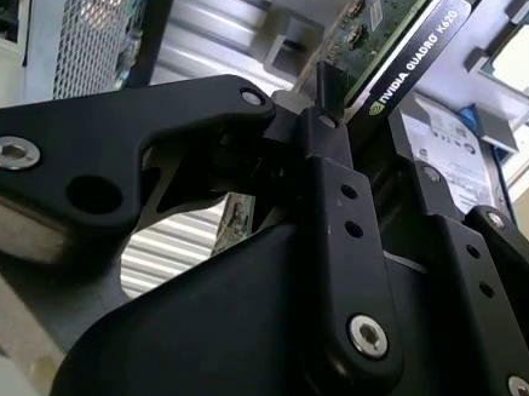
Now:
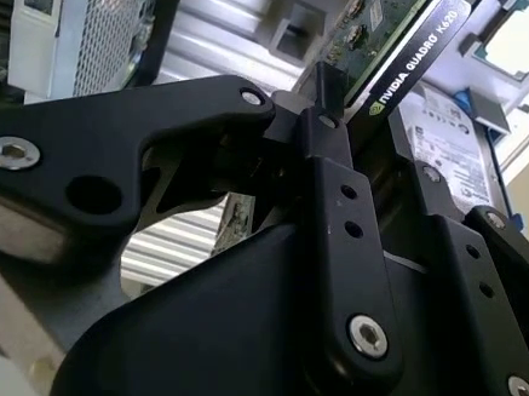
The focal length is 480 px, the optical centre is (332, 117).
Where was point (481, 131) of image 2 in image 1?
[487, 150]
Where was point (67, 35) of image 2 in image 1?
[36, 61]
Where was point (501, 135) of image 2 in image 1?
[508, 153]
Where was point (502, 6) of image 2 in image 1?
[511, 20]
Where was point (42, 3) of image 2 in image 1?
[7, 29]
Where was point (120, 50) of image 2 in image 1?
[106, 66]
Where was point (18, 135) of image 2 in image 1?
on the gripper
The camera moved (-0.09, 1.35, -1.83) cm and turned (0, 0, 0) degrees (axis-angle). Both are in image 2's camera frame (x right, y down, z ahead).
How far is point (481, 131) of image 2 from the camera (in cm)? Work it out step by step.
Match in image 1: (487, 150)
Lens distortion: small
Corrected for the turn = (487, 150) rotated by (0, 0, 0) degrees = (487, 150)
Disparity in y = 150 − 131 = 19 px
Pixels from centre = 150 − 117 = 33 px
Depth = (focal length × move down − pixels from centre × move ahead) ÷ disparity = (480 × 1.35 − 33 × (-1.83)) ÷ 19 = (648 − (-60.39)) ÷ 19 = 708.39 ÷ 19 = 37.3 cm
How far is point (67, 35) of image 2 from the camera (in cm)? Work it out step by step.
Match in image 1: (36, 61)
Lens distortion: small
Corrected for the turn = (36, 61) rotated by (0, 0, 0) degrees = (36, 61)
Disparity in x = 36 − 67 = -31 px
Pixels from centre = 36 − 332 = -296 px
Depth = (focal length × move right − pixels from centre × move ahead) ÷ disparity = (480 × (-0.09) − (-296) × (-1.83)) ÷ (-31) = (-43.2 − 541.68) ÷ (-31) = -584.88 ÷ (-31) = 18.9 cm
